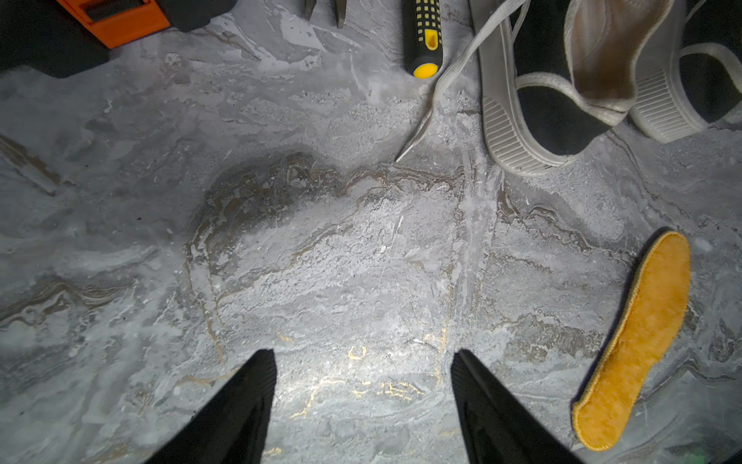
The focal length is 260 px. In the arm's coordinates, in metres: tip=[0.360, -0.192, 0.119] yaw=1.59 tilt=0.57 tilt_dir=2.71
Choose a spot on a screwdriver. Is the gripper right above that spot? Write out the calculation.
Screwdriver: at (423, 44)
Going straight down, the gripper lands at: (328, 296)
Gap right in the picture ≈ 0.065 m
Gap up in the picture ≈ 0.174 m
Picture right, in the arm's axes = (cos(yaw), sin(yaw)) = (cos(1.59), sin(1.59)) = (-0.019, 1.000)
Picture up, in the arm's axes = (-sin(yaw), cos(yaw)) = (-1.000, -0.019)
Move = gap right × picture right + gap up × picture up = 0.065 × (-0.019, 1.000) + 0.174 × (-1.000, -0.019) = (-0.175, 0.062) m
Goal = tip + move = (0.360, -0.192) + (-0.175, 0.062) = (0.185, -0.130) m
Distance to move = √((-0.175)² + 0.062²) = 0.186 m
Lined up (within 0.02 m)? 0.186 ≥ 0.02, so no
